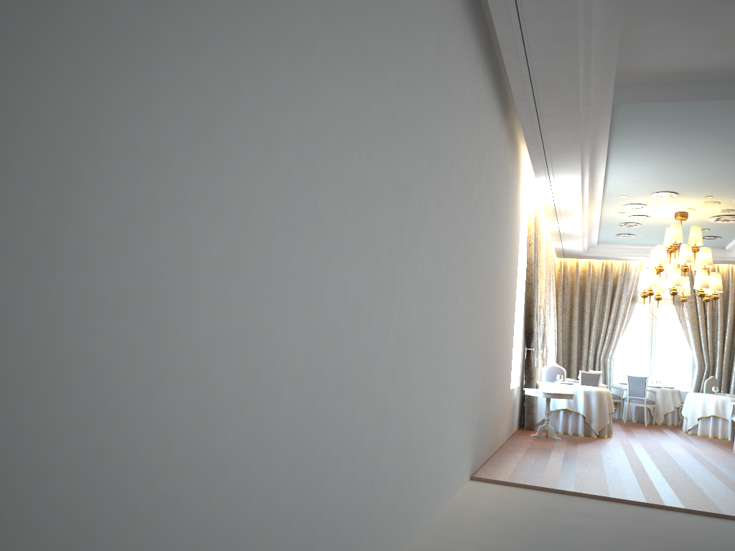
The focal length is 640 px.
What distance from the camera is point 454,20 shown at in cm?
493

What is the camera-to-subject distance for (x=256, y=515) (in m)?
2.26

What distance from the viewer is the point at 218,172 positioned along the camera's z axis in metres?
1.93

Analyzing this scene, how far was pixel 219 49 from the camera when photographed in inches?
75.0

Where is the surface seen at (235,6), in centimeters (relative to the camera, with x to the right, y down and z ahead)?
(-41, -83, 197)

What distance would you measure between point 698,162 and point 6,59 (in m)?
9.85

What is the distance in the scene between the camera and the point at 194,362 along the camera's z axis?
1.85 m

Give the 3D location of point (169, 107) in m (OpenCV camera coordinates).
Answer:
(-0.53, -0.45, 1.69)

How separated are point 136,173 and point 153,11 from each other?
42 cm

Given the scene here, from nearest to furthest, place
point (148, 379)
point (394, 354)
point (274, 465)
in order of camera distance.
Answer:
point (148, 379) → point (274, 465) → point (394, 354)

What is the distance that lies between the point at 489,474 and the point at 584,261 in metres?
11.8

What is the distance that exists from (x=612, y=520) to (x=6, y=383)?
5.41 metres

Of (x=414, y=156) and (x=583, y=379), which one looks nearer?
(x=414, y=156)

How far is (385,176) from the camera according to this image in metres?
3.47

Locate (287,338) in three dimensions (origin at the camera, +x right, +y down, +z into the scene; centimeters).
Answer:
(-31, 24, 243)

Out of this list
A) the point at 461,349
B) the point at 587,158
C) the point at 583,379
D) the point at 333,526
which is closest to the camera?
the point at 333,526

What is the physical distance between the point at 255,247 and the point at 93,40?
34.9 inches

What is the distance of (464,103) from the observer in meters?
5.43

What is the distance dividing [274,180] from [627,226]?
1308 centimetres

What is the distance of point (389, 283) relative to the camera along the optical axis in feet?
11.9

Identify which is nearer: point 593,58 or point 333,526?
point 333,526

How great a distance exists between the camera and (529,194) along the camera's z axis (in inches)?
448

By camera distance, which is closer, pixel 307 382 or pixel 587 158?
pixel 307 382
